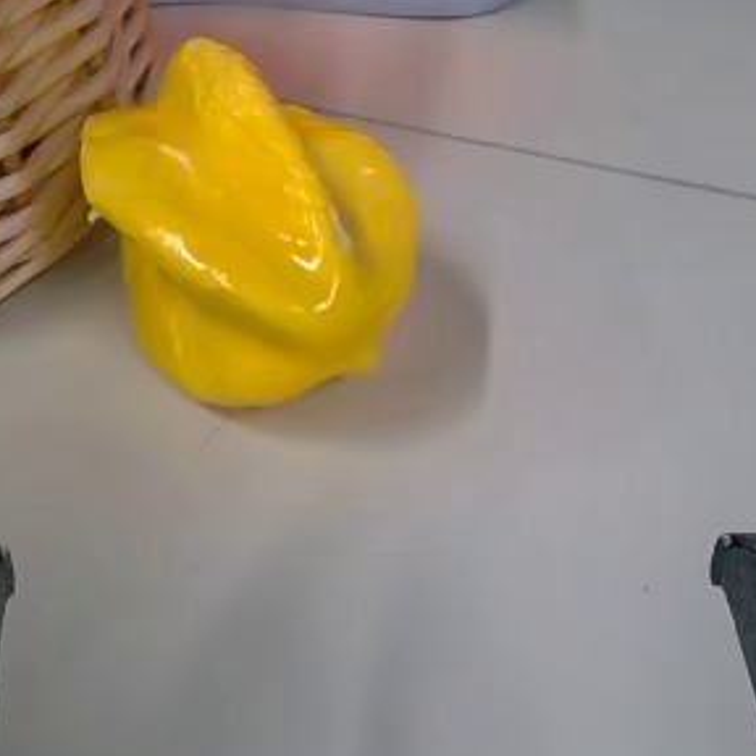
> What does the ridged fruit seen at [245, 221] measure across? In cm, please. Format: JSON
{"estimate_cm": 6}
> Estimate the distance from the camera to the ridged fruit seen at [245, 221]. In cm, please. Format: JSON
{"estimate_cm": 20}
